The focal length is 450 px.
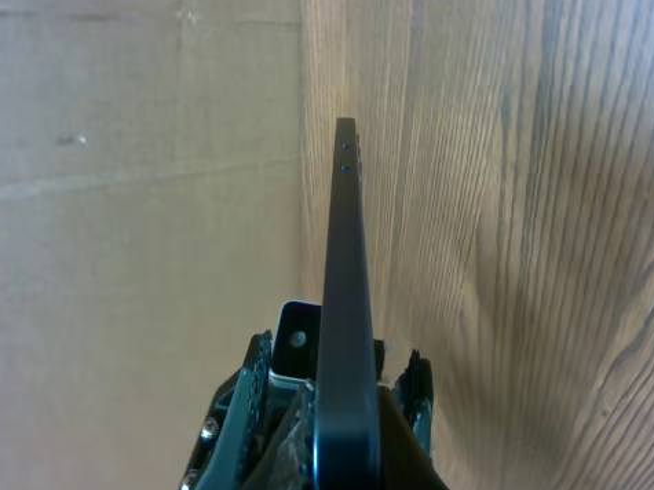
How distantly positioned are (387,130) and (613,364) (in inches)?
10.20

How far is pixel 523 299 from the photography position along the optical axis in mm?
332

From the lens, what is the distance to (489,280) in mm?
354

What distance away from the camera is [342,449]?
0.062m

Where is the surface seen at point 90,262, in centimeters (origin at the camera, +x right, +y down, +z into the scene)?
(-23.0, 1.7, 45.2)

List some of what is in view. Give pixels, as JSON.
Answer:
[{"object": "phone", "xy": [344, 233]}]

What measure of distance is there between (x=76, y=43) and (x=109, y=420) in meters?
0.407

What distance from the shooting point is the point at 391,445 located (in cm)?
6.6

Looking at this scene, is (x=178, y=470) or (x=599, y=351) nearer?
(x=599, y=351)

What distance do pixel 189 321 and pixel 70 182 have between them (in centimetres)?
20.7

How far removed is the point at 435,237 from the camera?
0.391 meters

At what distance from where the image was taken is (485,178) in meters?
0.332

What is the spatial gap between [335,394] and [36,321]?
0.472m

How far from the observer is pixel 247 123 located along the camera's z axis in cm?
48.2

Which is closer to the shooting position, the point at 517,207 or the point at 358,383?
the point at 358,383

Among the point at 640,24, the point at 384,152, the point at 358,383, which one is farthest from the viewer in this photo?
the point at 384,152

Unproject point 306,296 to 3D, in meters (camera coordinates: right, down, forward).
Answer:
(-0.027, 0.071, 0.621)

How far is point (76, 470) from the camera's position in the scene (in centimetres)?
54.0
